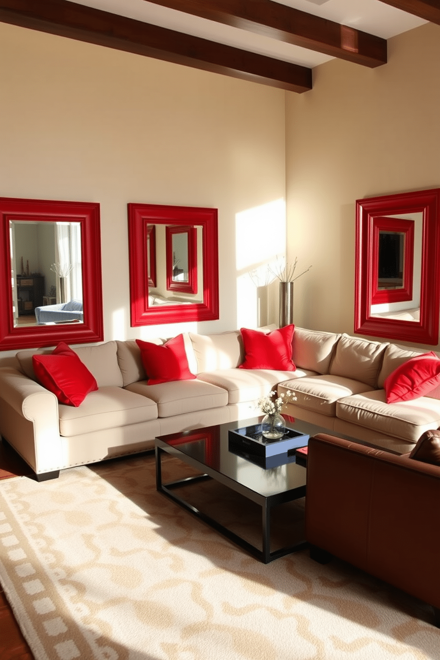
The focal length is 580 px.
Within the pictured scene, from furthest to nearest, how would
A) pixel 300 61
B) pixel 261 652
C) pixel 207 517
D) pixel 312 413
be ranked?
pixel 300 61 → pixel 312 413 → pixel 207 517 → pixel 261 652

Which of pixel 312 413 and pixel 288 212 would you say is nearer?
pixel 312 413

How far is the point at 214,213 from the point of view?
19.9ft

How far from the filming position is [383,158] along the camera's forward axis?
5426mm

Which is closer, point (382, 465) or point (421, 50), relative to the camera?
point (382, 465)

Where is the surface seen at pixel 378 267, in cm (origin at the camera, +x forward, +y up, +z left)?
(557, 60, -153)

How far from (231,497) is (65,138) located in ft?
11.1

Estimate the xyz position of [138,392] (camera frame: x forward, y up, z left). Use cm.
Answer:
(498, -54, 70)

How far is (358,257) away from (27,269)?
311 cm

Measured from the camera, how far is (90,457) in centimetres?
438

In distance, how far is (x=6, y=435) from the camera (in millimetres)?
4773

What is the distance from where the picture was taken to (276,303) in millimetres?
6672

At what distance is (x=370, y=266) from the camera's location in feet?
18.5

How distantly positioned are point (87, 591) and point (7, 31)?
4.33 metres

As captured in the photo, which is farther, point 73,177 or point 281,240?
point 281,240

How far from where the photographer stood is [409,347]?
5219mm

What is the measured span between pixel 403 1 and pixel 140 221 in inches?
113

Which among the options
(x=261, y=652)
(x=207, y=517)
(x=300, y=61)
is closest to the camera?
(x=261, y=652)

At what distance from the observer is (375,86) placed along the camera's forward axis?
5.42 metres

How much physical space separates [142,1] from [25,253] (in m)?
2.22

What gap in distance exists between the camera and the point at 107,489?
13.2ft

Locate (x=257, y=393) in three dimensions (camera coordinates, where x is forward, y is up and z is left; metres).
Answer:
(5.29, -0.58, -0.35)

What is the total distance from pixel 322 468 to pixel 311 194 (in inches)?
159
